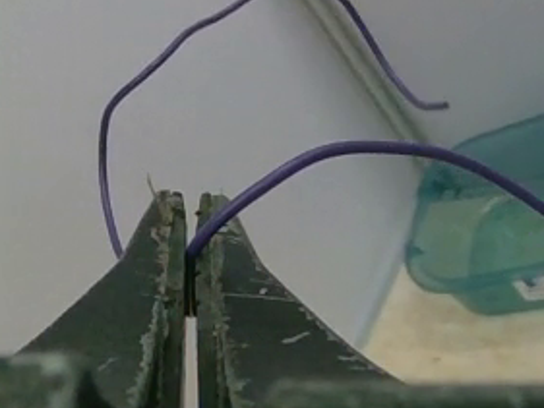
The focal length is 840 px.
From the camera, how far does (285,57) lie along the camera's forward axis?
1.038 metres

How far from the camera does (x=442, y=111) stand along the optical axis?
1.133m

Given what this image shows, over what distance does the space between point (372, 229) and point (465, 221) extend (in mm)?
117

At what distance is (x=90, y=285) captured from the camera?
0.332 ft

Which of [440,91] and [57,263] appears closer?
[57,263]

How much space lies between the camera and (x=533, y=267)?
860mm

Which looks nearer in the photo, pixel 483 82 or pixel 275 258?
pixel 275 258

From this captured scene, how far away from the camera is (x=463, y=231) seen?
3.567 ft

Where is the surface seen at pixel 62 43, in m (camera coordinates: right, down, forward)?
(-0.209, -0.160, 0.808)

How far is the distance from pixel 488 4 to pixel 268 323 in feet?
3.129

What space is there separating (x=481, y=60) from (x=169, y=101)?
0.402m

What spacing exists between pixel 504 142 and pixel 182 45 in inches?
16.73

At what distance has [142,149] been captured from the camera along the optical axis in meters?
0.871

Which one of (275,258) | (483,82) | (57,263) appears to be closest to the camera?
(275,258)

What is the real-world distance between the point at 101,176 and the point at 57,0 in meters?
0.182

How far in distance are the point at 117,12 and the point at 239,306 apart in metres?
0.808

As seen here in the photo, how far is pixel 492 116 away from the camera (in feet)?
3.616

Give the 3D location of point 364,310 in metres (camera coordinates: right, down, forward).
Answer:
(0.010, 0.011, 0.095)

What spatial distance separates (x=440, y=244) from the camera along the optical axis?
41.07 inches

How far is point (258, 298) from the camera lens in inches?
3.86

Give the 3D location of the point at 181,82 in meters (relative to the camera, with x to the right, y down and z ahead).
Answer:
(-0.102, -0.135, 0.913)

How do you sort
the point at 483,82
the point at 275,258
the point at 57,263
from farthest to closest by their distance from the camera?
the point at 483,82 → the point at 57,263 → the point at 275,258

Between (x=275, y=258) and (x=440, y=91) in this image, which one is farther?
(x=440, y=91)
